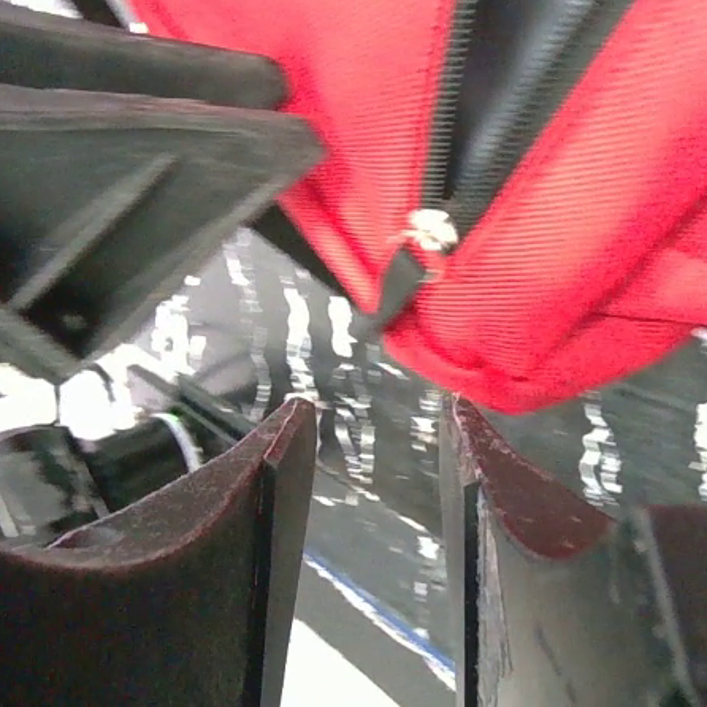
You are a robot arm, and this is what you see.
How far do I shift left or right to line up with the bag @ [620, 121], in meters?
Measured left/right from the fingertips, the bag sits 0.044 m right.
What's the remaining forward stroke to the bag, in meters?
The approach depth from the fingertips to the bag is about 0.019 m.
